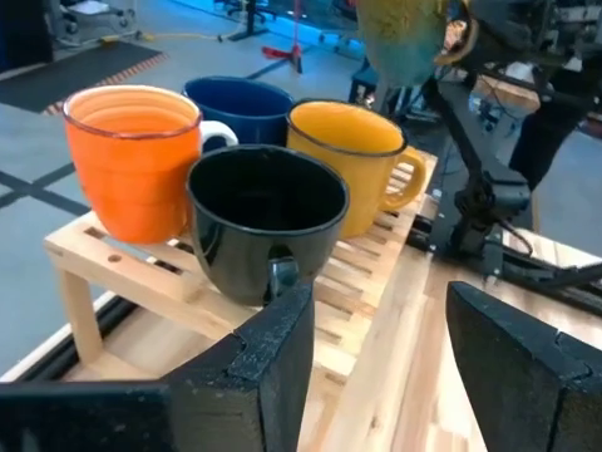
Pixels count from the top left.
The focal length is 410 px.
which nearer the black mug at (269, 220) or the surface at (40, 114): The black mug at (269, 220).
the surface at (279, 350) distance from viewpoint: 69 mm.
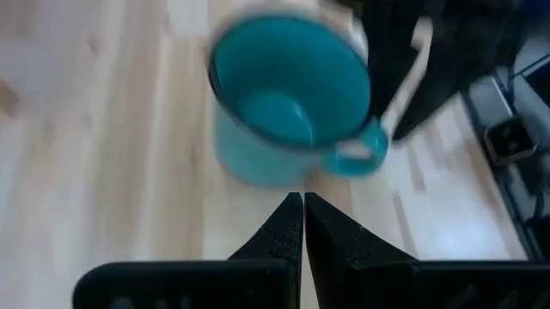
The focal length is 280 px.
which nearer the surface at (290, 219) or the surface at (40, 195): The surface at (290, 219).
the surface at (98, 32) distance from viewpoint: 281 mm.
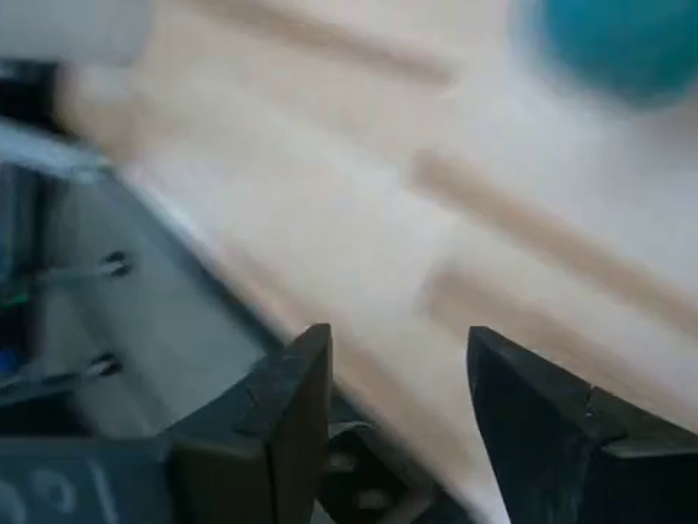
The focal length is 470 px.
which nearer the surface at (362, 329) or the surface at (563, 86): The surface at (563, 86).
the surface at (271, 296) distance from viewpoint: 254 mm.
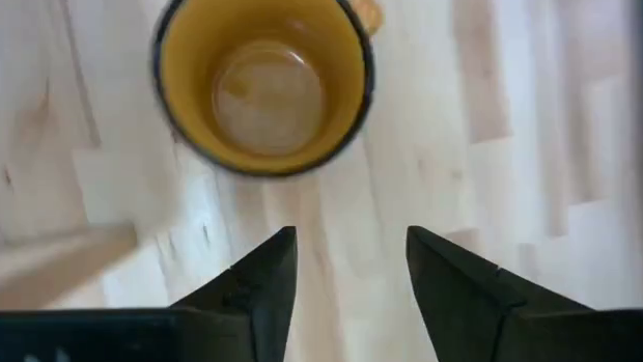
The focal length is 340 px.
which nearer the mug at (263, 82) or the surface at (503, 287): The surface at (503, 287).
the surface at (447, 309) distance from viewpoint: 79 mm.
